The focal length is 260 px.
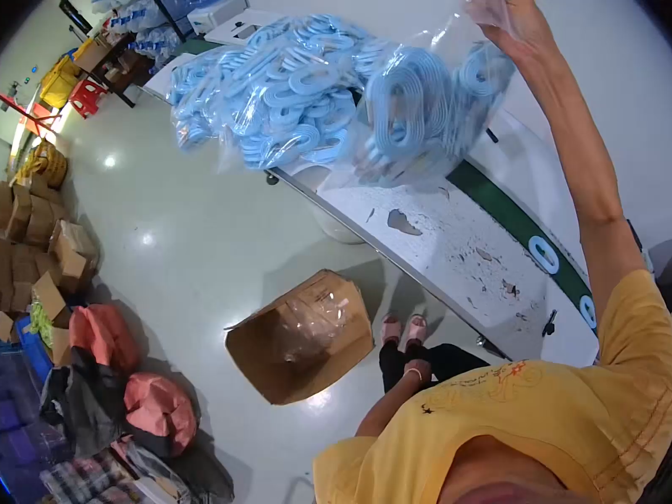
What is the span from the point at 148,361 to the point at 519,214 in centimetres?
205.4

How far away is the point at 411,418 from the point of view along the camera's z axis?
0.777 ft

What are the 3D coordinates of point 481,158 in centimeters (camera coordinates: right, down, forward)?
(35.3, -23.4, 53.6)

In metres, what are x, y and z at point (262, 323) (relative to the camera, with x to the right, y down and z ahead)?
(-0.371, 0.360, 1.244)

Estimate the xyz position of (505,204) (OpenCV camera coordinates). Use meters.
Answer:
(0.500, -0.149, 0.645)

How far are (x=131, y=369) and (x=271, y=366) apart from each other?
1.08 m

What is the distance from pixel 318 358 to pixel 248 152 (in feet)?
3.26

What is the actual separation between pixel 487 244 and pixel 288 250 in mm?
1046

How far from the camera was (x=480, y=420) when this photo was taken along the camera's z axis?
0.17m

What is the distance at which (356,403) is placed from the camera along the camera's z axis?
1.27 metres

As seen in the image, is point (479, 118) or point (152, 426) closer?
point (479, 118)

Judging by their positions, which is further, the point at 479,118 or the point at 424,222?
the point at 424,222

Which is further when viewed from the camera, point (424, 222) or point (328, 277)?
point (328, 277)

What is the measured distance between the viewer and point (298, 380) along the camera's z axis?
1.01 m

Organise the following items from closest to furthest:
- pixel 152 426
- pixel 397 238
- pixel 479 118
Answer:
pixel 479 118, pixel 397 238, pixel 152 426

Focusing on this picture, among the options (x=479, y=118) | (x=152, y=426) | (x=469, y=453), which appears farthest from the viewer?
(x=152, y=426)

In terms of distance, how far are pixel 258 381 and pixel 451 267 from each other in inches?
35.54

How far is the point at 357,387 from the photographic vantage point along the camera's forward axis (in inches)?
49.18

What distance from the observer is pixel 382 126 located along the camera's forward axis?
0.843 ft

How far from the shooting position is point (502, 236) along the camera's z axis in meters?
0.49

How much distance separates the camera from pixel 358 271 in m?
1.33

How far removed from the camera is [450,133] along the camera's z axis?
0.29 metres

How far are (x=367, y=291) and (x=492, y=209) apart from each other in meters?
0.80
